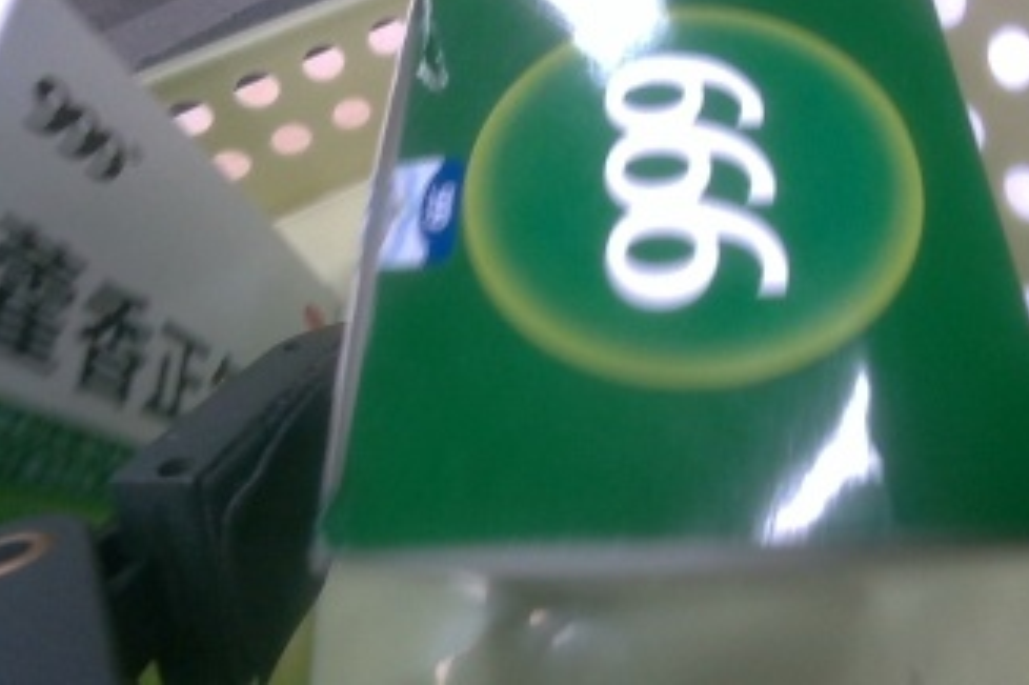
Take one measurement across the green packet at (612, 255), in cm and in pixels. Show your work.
True size ≈ 7.2 cm
Edges: (365, 269), (1002, 234)
Size in the image = √((1002 - 365)² + (269 - 234)²) = 638 px
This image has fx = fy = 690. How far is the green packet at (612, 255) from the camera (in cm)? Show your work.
Depth = focal length · true size / size in the image = 690 · 7.2 / 638 = 7.8 cm
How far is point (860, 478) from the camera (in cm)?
6.6
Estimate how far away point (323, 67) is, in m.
0.149
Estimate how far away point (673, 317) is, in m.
0.074
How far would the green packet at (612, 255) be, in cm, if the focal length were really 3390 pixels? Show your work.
Depth = focal length · true size / size in the image = 3390 · 7.2 / 638 = 38.3 cm
